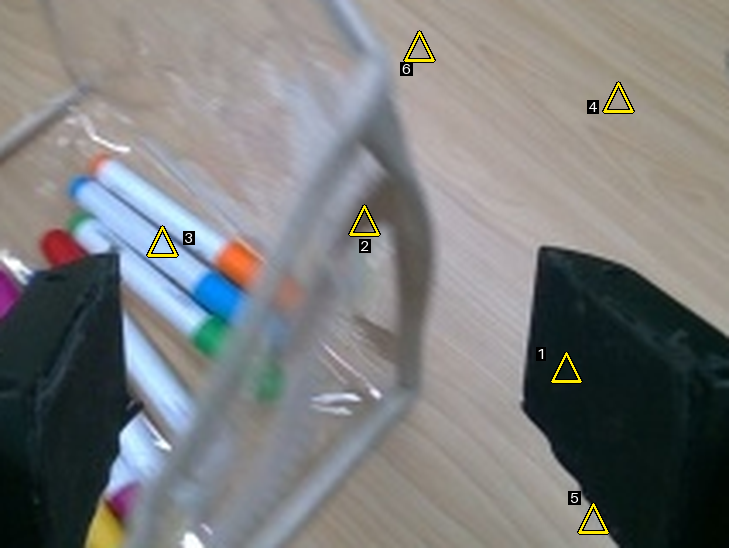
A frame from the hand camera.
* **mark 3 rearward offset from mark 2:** 17 cm
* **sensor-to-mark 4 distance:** 41 cm
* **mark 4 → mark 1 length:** 35 cm
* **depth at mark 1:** 10 cm
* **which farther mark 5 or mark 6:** mark 6
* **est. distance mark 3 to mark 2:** 20 cm
